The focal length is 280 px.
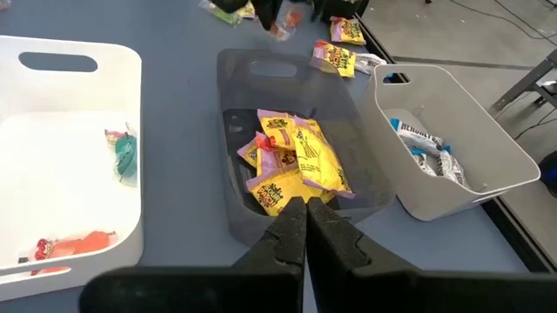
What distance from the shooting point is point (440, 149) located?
386mm

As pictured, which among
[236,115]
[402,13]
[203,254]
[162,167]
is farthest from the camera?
[402,13]

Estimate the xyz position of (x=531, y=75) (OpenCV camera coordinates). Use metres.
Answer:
(1.816, -0.612, 2.034)

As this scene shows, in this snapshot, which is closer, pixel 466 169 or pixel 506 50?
pixel 466 169

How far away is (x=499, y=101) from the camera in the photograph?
7.301 ft

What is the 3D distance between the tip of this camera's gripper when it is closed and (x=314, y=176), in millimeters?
140

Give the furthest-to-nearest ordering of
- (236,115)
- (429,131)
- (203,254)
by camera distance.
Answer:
(429,131) > (236,115) > (203,254)

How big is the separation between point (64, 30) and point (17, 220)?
265 millimetres

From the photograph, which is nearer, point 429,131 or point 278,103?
point 278,103

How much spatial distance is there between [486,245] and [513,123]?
94.13 inches

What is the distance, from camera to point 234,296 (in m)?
0.04

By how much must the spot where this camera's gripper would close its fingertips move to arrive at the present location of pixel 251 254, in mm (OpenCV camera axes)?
(-17, 2, -47)

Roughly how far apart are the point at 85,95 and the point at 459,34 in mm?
3584

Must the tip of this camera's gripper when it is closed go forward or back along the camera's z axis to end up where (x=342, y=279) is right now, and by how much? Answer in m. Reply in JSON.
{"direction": "back", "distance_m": 0.047}

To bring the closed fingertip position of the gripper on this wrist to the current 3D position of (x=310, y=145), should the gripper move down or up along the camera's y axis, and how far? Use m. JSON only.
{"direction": "up", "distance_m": 0.032}

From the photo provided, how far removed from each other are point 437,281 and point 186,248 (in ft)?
0.78

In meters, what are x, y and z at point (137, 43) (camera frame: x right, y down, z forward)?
(-0.194, -0.159, 0.383)

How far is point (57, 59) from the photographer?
1.081ft

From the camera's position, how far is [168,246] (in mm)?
240

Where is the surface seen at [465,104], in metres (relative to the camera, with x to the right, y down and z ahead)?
(0.249, -0.074, 0.378)

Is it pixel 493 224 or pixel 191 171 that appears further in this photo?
pixel 493 224

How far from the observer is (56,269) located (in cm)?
18.0

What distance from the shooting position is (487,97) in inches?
89.52

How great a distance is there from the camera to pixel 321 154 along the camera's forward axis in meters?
0.27

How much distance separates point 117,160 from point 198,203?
0.09 metres

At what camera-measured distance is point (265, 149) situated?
29.7cm

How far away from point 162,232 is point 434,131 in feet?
1.29
